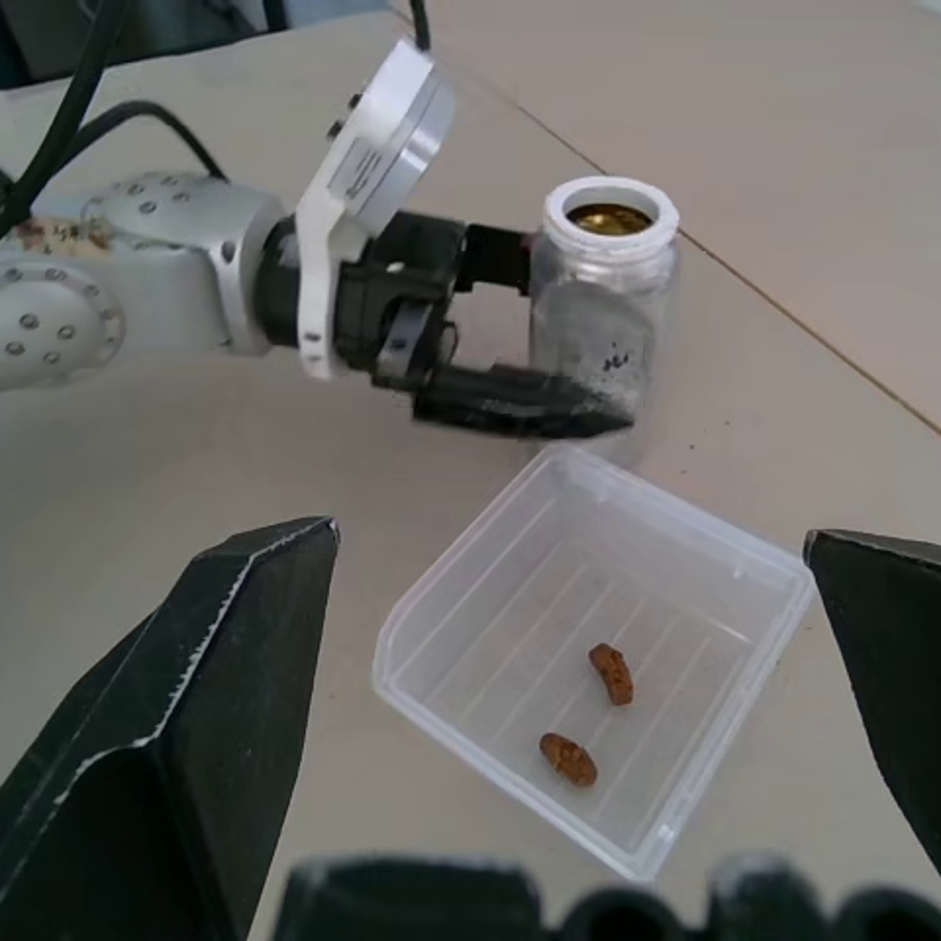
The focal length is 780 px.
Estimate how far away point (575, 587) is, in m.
0.287
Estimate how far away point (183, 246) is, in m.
0.258
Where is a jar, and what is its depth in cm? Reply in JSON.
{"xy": [602, 253], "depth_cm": 25.5}
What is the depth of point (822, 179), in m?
0.467
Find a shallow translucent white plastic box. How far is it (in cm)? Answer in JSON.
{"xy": [585, 557], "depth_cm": 29.5}
